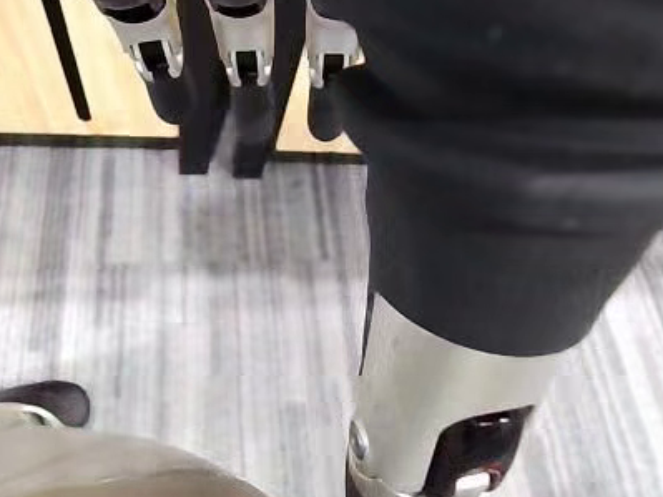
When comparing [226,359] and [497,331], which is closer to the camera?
[497,331]

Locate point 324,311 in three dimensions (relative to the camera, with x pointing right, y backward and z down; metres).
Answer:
(-0.010, -0.690, 0.087)

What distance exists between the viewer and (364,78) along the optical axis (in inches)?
2.70

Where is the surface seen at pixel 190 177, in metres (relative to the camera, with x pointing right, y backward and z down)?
(-0.210, -0.736, -0.106)

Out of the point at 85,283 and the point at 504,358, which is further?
the point at 85,283

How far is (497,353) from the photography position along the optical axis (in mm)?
75

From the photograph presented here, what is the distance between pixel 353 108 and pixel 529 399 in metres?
0.055

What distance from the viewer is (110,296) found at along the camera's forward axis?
63.1 centimetres

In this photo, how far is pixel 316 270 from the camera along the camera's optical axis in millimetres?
714

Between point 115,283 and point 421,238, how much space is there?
645 millimetres

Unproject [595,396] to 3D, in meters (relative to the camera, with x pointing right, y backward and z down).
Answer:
(0.374, -0.735, 0.211)

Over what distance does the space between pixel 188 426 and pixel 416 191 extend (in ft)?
1.952

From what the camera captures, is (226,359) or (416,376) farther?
(226,359)

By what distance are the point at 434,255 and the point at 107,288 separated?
644mm

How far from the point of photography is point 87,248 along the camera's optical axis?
0.651 m

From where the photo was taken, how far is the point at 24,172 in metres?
0.679

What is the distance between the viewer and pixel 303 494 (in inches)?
23.09

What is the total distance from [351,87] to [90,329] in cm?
63.0

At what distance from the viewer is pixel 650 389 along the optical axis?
762 millimetres

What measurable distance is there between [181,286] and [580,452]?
1.907 ft

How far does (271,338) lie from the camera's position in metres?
0.657
